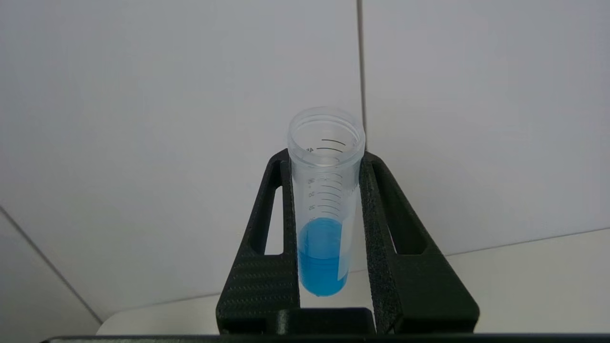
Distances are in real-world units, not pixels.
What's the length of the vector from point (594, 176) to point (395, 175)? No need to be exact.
~28 centimetres
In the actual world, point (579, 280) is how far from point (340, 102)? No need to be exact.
~40 centimetres
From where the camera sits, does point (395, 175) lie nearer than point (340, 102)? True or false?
False
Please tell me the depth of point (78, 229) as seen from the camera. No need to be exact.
~36 centimetres
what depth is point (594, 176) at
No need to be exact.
~40 centimetres
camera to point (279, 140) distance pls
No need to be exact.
~32 centimetres
